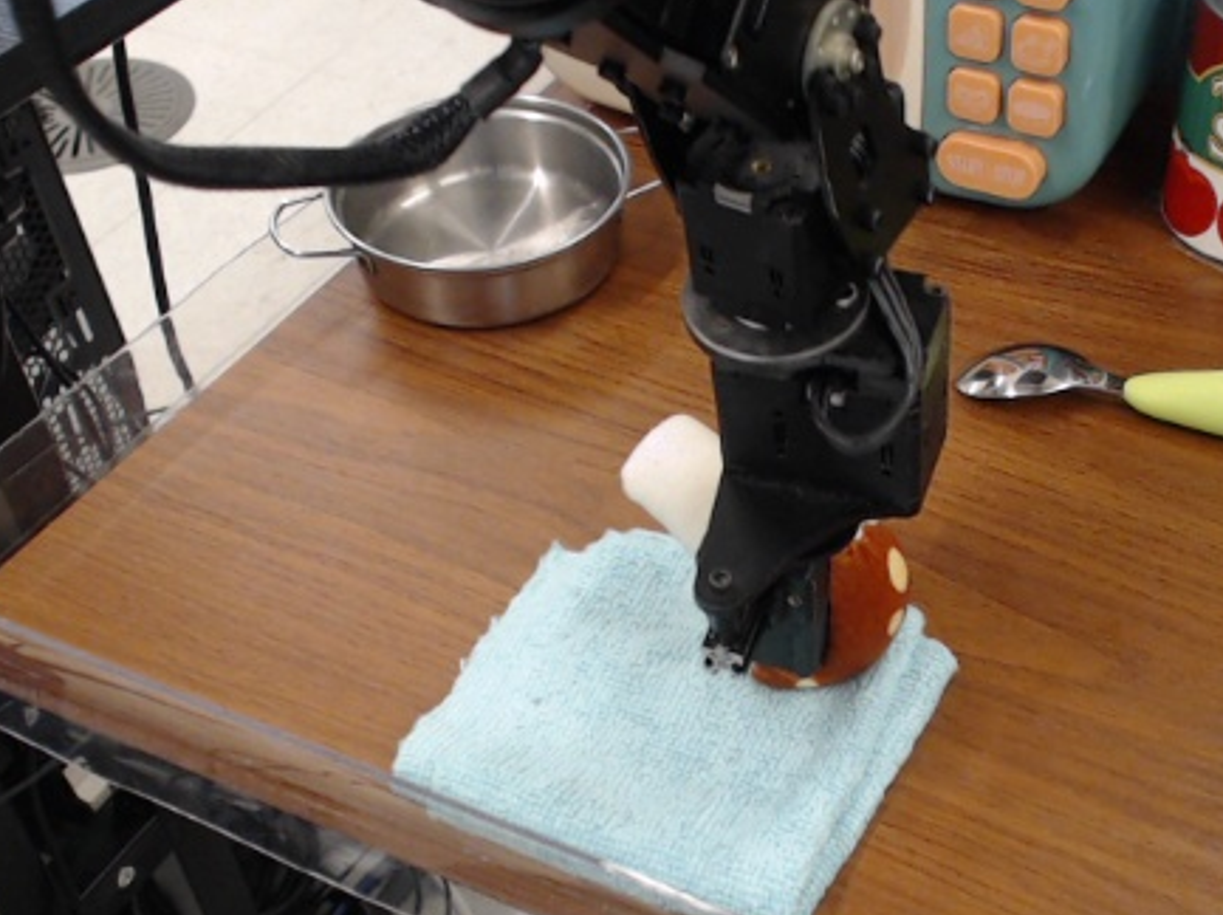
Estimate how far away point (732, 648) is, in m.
0.383
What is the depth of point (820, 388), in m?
0.361
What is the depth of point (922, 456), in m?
0.372
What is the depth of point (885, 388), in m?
0.355
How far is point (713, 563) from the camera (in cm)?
37.5
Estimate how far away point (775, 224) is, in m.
0.330
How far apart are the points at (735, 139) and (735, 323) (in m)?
0.038
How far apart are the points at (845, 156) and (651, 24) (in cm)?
6.4
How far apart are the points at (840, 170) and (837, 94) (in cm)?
1.7
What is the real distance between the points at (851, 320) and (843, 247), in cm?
2.4
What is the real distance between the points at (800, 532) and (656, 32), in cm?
13.9
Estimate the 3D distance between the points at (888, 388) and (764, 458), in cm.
4.3
